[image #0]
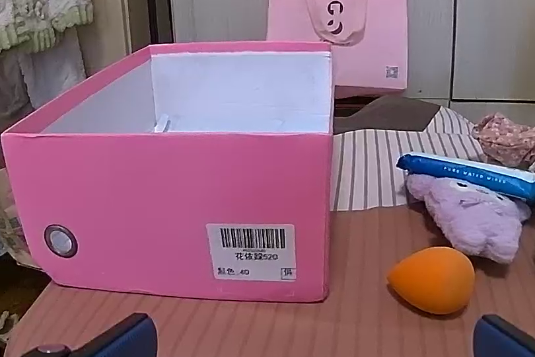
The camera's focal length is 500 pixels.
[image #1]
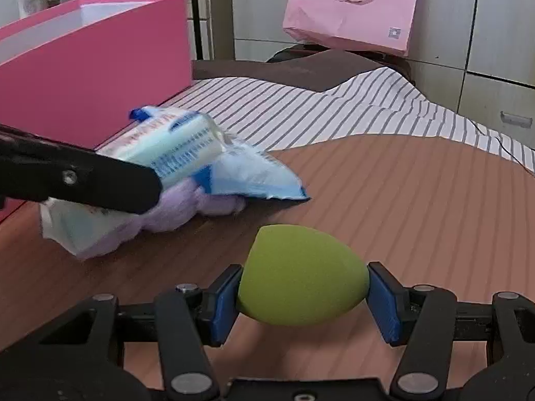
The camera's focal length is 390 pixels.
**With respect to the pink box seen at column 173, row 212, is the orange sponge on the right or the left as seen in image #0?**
Right

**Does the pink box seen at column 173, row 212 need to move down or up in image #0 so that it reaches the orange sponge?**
Down

